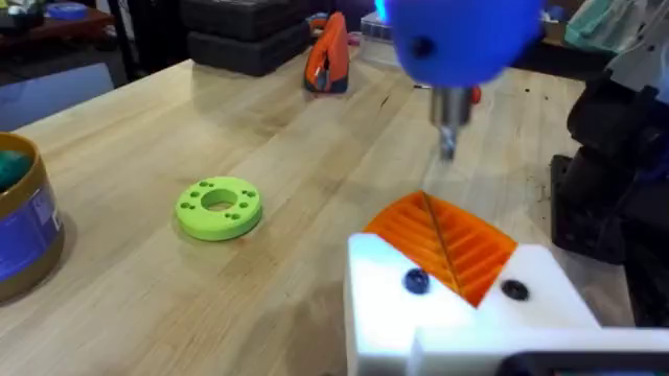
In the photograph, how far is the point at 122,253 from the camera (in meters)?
0.365

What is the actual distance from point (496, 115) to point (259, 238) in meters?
0.485

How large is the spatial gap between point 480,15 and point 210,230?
0.335 meters

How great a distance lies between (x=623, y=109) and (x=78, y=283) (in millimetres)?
535

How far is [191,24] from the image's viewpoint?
2.389ft

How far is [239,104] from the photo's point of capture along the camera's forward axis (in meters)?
0.634

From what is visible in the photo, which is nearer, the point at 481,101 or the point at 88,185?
the point at 88,185

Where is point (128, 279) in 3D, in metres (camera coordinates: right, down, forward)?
(-0.183, 0.079, 0.342)

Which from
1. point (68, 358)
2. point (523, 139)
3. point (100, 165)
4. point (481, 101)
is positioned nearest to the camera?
point (68, 358)

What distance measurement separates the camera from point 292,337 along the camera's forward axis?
306 millimetres

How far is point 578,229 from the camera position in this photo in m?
0.418

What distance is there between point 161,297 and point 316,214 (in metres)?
0.176

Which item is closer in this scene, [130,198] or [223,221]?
[223,221]

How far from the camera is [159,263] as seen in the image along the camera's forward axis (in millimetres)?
359

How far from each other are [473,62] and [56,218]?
1.234 ft

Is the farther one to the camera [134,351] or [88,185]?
[88,185]

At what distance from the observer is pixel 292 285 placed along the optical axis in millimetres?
348

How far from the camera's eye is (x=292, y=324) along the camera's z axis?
1.036 ft

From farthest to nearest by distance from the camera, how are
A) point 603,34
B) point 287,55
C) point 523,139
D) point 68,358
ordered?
point 603,34, point 287,55, point 523,139, point 68,358

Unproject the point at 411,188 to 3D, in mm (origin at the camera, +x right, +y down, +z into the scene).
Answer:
(100, -4, 477)

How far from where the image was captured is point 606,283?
374 millimetres

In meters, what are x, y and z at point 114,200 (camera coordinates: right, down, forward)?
(-0.243, 0.009, 0.426)

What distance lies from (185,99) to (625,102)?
1.962ft
